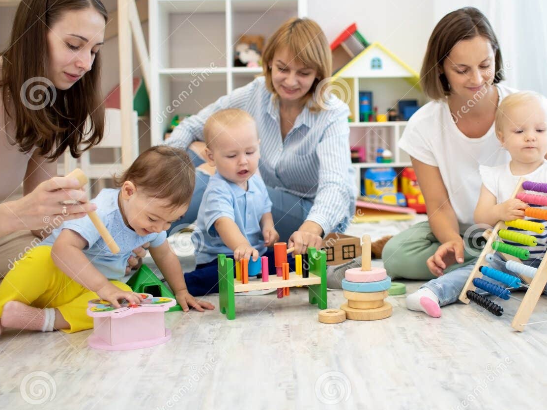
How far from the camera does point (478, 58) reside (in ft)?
5.34

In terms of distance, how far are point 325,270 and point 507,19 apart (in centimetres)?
170

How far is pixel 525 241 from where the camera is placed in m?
1.45

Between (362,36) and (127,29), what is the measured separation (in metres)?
1.38

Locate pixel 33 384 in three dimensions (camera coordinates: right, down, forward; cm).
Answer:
(-39, 29, 107)

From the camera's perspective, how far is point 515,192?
1.57 m

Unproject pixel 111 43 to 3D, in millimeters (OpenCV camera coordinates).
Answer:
(-883, -878, 3579)

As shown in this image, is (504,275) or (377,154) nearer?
(504,275)

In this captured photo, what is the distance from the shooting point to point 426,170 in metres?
1.78

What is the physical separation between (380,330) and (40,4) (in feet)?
3.01

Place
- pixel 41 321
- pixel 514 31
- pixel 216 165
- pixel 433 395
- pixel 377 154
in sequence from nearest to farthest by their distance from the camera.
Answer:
pixel 433 395, pixel 41 321, pixel 216 165, pixel 514 31, pixel 377 154

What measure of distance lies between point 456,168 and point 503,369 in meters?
0.75

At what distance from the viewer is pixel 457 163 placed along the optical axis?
1.77 meters

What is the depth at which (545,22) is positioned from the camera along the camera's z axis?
2658mm

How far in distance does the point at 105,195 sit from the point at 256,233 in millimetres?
464

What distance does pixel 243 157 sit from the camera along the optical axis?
65.2 inches

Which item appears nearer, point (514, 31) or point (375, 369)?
point (375, 369)

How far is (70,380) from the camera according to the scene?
109cm

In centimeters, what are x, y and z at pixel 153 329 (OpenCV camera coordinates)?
(-24, 25, 132)

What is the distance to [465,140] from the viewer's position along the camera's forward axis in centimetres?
176

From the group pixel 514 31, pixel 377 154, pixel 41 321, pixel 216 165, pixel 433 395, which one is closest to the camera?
pixel 433 395

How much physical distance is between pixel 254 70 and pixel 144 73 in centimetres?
55
